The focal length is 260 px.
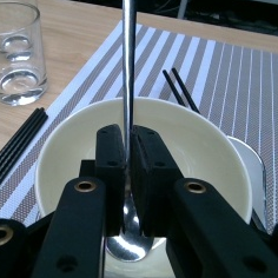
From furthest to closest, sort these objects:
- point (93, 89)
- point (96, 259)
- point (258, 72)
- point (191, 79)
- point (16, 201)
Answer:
1. point (258, 72)
2. point (191, 79)
3. point (93, 89)
4. point (16, 201)
5. point (96, 259)

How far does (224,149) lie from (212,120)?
0.117 meters

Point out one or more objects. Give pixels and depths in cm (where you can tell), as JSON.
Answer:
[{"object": "spoon", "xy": [126, 68]}, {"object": "cream bowl", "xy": [185, 132], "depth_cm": 18.9}]

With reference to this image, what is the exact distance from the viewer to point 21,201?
0.195 meters

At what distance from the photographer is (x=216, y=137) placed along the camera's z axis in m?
0.173

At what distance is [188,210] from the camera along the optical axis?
0.213ft

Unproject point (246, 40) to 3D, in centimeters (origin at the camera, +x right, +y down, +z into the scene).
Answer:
(15.8, -14.7, 40.5)

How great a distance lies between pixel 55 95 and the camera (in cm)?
28.3

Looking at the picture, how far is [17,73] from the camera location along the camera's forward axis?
9.33 inches

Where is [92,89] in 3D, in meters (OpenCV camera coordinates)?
(-0.055, -0.059, 0.295)

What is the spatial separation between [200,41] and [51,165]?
32.0cm

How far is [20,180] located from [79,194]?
16.7 centimetres

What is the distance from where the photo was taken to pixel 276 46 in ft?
1.314

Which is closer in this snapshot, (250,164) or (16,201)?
(16,201)

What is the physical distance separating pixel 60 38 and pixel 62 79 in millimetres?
102

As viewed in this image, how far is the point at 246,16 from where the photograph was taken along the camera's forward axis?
6.363ft

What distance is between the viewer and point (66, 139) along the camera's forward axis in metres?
0.165

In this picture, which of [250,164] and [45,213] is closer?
[45,213]
